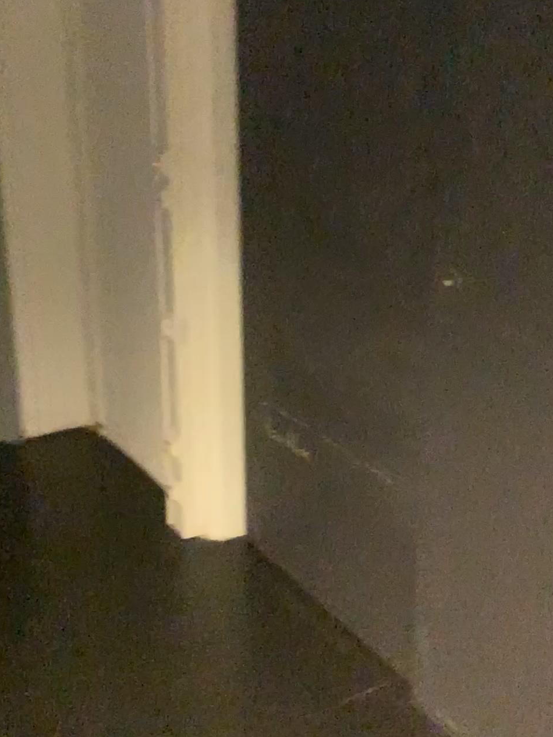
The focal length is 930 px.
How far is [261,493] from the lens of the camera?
9.41 feet

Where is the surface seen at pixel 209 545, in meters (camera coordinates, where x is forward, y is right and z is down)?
(2.97, -0.21, 0.56)

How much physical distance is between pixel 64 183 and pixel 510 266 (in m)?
2.22

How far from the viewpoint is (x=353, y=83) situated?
6.80 feet

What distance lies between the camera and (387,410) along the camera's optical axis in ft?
7.15

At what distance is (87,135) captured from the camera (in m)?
3.34

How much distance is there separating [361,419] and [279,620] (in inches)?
26.2

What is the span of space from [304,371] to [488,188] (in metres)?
0.89

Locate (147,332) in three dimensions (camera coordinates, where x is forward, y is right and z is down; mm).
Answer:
(3153, -436, -124)

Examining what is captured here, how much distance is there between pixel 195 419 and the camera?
286 centimetres

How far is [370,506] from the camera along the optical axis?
2.33 m

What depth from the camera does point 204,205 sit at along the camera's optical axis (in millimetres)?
2634

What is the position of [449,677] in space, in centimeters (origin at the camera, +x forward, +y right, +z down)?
(211, 38, 67)

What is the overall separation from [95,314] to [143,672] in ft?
5.19

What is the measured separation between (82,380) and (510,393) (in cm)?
235

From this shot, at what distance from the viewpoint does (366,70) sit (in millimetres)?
2022

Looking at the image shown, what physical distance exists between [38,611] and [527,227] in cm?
172

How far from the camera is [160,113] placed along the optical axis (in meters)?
2.63
